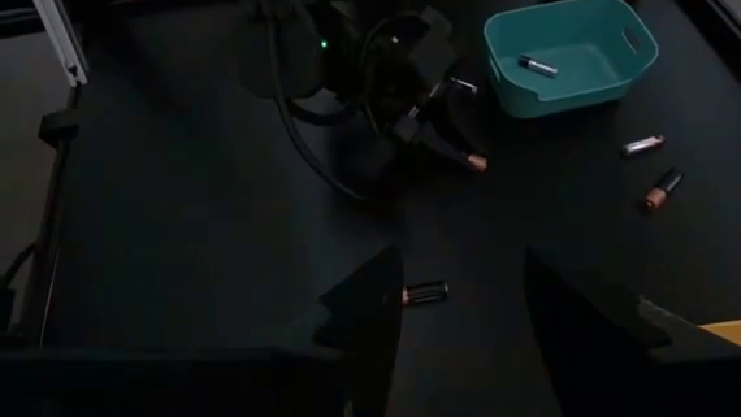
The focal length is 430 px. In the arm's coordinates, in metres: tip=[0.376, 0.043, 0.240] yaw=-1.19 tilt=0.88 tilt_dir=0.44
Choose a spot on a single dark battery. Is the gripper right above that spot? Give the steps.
Single dark battery: at (425, 291)
Spot straight below the gripper: (456, 371)
Gap right in the picture ≈ -0.023 m
Gap up in the picture ≈ 0.062 m
Picture right, in the arm's axes = (cos(yaw), sin(yaw)) = (cos(-1.19), sin(-1.19)) = (0.372, -0.928)
Picture up, in the arm's axes = (-sin(yaw), cos(yaw)) = (0.928, 0.372)
Move = gap right · picture right + gap up · picture up = -0.023 · (0.372, -0.928) + 0.062 · (0.928, 0.372) = (0.049, 0.044) m
Target = tip + move = (0.376, 0.043) + (0.049, 0.044) = (0.425, 0.087) m
Length of the move = √(0.049² + 0.044²) = 0.066 m
Lined up (within 0.02 m)? 0.066 ≥ 0.02, so no
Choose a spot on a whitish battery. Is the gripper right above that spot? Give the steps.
Whitish battery: at (538, 65)
Spot straight below the gripper: (456, 371)
Gap right in the picture ≈ 0.101 m
Gap up in the picture ≈ 0.306 m
Picture right, in the arm's axes = (cos(yaw), sin(yaw)) = (cos(-1.19), sin(-1.19)) = (0.372, -0.928)
Picture up, in the arm's axes = (-sin(yaw), cos(yaw)) = (0.928, 0.372)
Move = gap right · picture right + gap up · picture up = 0.101 · (0.372, -0.928) + 0.306 · (0.928, 0.372) = (0.322, 0.020) m
Target = tip + move = (0.376, 0.043) + (0.322, 0.020) = (0.698, 0.063) m
Length of the move = √(0.322² + 0.020²) = 0.323 m
Lined up (within 0.02 m)? 0.323 ≥ 0.02, so no
